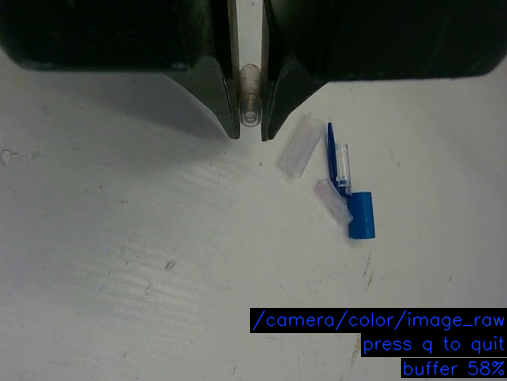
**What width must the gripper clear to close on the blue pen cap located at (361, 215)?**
1.4 cm

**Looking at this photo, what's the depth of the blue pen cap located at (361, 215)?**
20.2 cm

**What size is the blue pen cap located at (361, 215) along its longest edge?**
3.0 cm

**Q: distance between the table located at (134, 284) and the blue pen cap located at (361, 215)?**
14.3 cm

